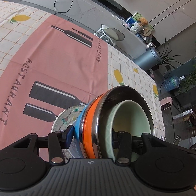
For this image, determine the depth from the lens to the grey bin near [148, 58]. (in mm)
Roughly 1379 mm.
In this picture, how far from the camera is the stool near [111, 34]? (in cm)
Roughly 110.8 cm.
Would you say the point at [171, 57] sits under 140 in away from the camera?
Yep.
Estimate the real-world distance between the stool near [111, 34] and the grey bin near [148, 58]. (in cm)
Roughly 63.4 cm.
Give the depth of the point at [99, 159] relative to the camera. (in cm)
Roughly 6.0 cm.
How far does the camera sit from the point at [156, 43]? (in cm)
Roughly 157.5 cm.
